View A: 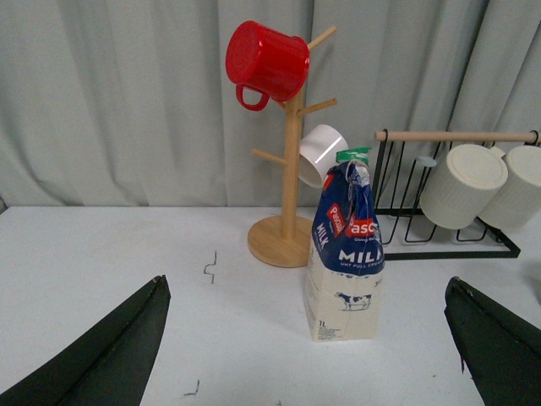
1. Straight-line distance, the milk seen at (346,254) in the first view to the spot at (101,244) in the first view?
40.1 centimetres
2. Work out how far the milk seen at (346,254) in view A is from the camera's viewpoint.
31.4 centimetres
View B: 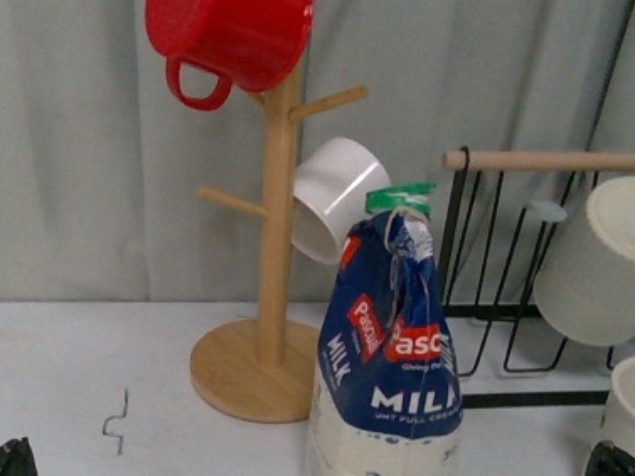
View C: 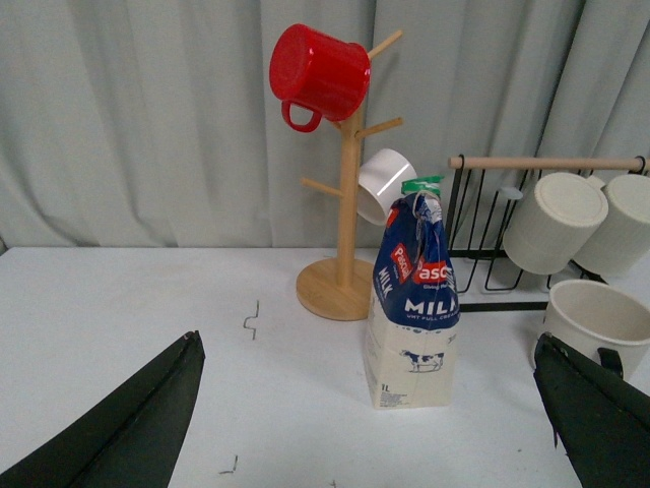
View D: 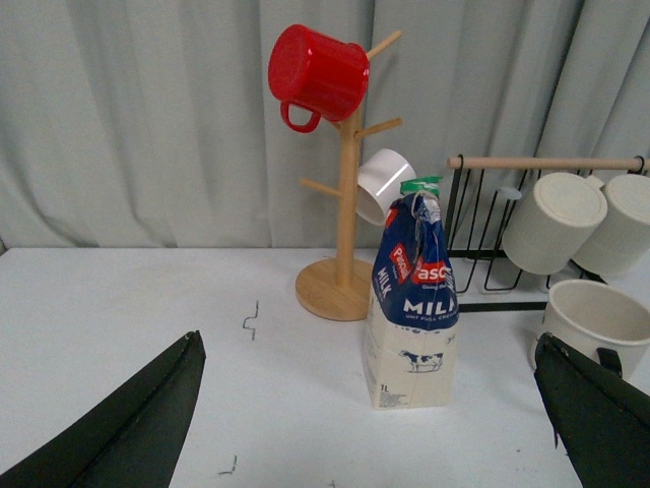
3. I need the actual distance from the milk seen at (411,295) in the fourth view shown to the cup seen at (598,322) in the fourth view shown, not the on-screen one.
25.5 centimetres
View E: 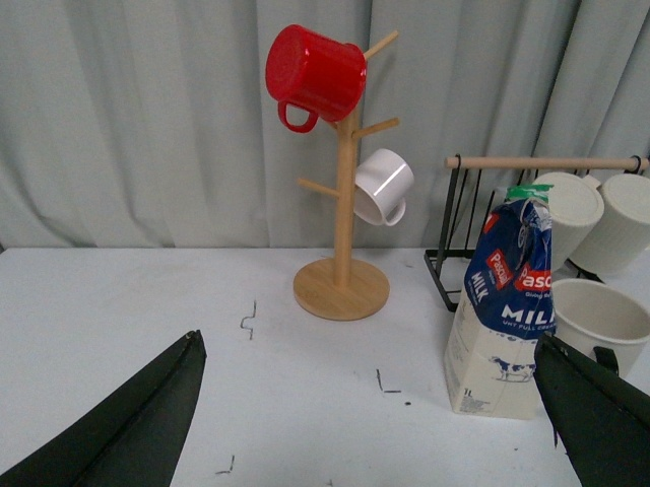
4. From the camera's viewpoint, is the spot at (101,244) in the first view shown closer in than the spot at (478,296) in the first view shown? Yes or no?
No
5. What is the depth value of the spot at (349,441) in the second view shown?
33.3 centimetres
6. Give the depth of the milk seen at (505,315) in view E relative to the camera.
30.7 centimetres
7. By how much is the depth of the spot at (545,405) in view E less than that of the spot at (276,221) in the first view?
47.3 centimetres
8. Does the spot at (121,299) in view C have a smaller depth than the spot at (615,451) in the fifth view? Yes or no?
No
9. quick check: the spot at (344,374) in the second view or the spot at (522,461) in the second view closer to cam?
The spot at (344,374) in the second view
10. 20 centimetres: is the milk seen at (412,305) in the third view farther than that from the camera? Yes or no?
Yes
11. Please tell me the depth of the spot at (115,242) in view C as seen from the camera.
61.3 centimetres
